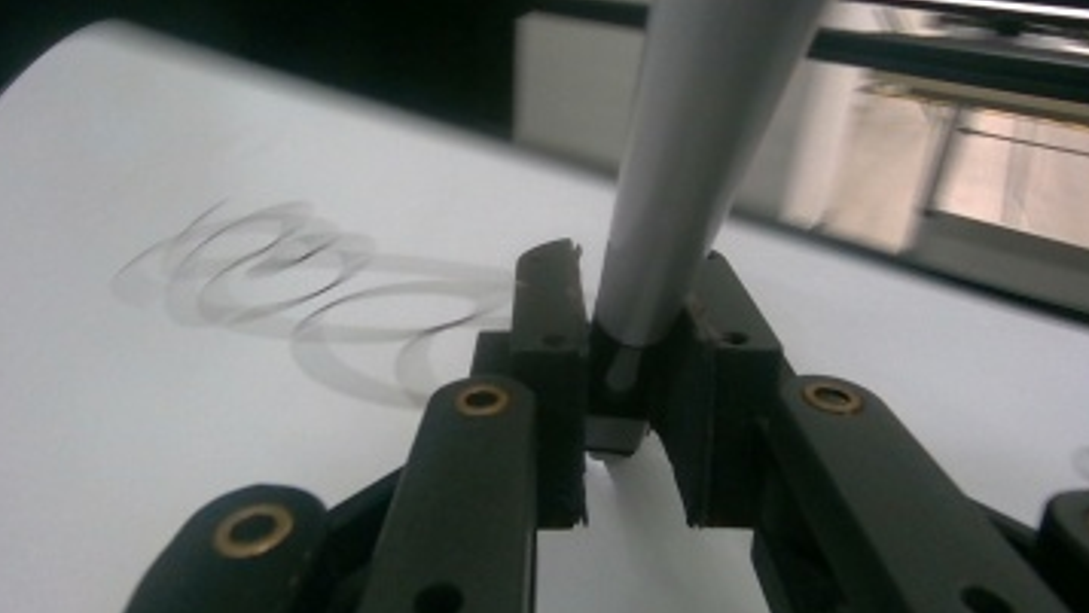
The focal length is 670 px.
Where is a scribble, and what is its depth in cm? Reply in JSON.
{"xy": [263, 272], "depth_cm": 16.6}
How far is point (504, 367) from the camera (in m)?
0.082
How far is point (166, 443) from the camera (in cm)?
15.3
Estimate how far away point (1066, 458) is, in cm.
9.9
